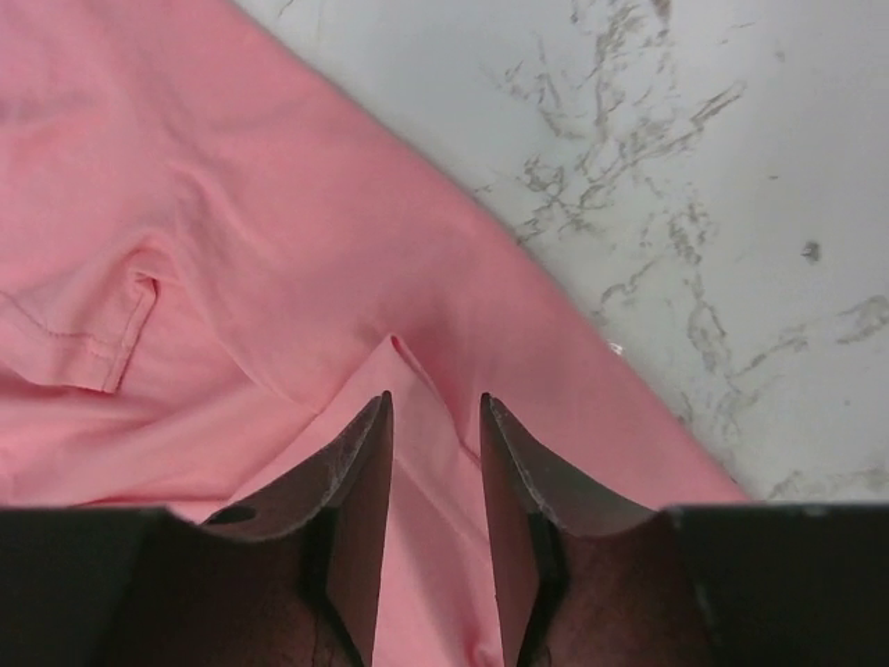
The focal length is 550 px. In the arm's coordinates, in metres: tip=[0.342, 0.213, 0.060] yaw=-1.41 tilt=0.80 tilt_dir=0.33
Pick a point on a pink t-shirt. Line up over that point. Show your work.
Pink t-shirt: at (232, 263)
Going straight down, the gripper lands at: (460, 380)
Gap right in the picture ≈ -0.086 m
Gap up in the picture ≈ 0.043 m
Picture right, in the arm's axes = (cos(yaw), sin(yaw)) = (cos(-1.41), sin(-1.41)) = (0.160, -0.987)
Picture up, in the arm's axes = (-sin(yaw), cos(yaw)) = (0.987, 0.160)
Move = gap right × picture right + gap up × picture up = -0.086 × (0.160, -0.987) + 0.043 × (0.987, 0.160) = (0.029, 0.092) m
New position = tip + move = (0.342, 0.213) + (0.029, 0.092) = (0.371, 0.305) m
Length of the move = √(0.029² + 0.092²) = 0.096 m
Lined up already (within 0.02 m)? 0.096 ≥ 0.02, so no
